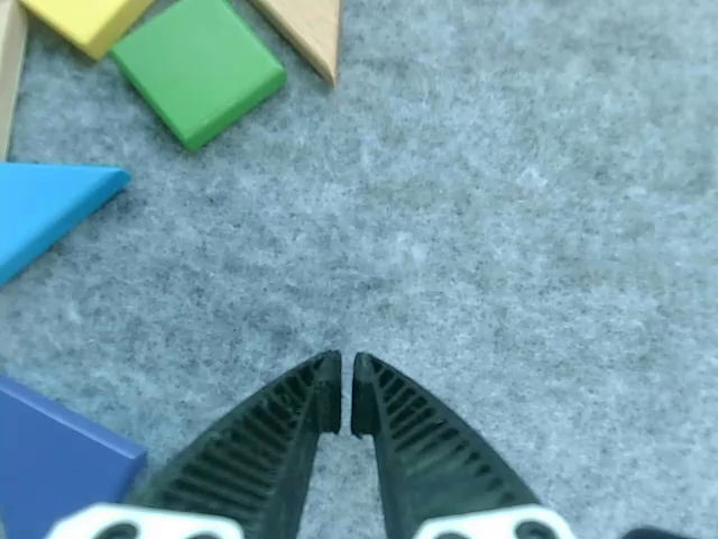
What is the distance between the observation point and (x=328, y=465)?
0.13m

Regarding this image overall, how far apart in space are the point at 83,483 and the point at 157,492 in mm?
55

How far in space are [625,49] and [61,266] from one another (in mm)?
177

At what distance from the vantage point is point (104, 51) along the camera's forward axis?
14.6 centimetres

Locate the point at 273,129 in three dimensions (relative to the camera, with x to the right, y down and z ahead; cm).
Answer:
(-2.9, -4.1, 14.7)

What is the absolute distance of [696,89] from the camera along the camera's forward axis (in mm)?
156

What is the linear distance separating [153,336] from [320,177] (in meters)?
0.06

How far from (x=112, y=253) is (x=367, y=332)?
0.07 meters

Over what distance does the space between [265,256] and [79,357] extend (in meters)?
0.06

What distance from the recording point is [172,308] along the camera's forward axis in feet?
0.45

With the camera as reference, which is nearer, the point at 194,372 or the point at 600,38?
the point at 194,372

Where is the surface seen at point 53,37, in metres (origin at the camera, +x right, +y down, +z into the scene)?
(-0.093, -0.068, 0.148)

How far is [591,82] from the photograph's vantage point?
15.4cm

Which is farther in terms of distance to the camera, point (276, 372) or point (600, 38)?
point (600, 38)

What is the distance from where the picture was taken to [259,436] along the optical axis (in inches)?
3.79

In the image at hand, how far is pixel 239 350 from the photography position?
5.38 inches

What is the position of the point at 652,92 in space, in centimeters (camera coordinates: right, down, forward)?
(8.5, -5.4, 15.5)

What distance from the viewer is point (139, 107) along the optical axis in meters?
0.15

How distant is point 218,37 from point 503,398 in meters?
0.13

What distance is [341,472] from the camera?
5.25 inches
